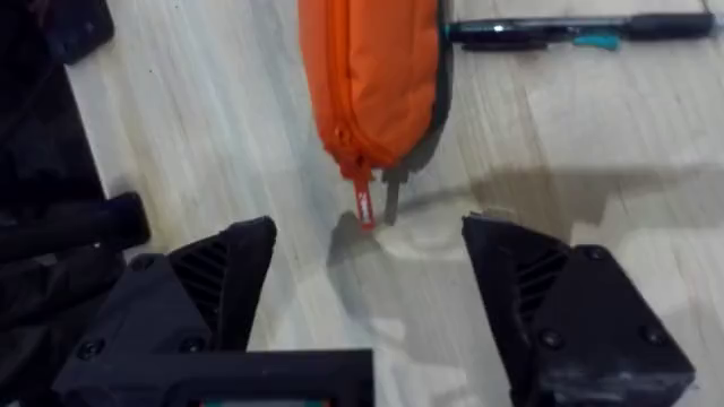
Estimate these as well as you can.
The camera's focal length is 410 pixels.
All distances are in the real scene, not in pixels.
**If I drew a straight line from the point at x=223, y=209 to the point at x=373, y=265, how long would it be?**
approx. 13.0 cm

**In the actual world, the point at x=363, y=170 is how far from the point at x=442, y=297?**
approx. 10.5 cm

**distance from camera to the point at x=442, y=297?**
approx. 26.8 cm

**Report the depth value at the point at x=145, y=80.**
approx. 34.1 cm

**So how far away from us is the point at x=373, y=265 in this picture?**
approx. 28.3 cm

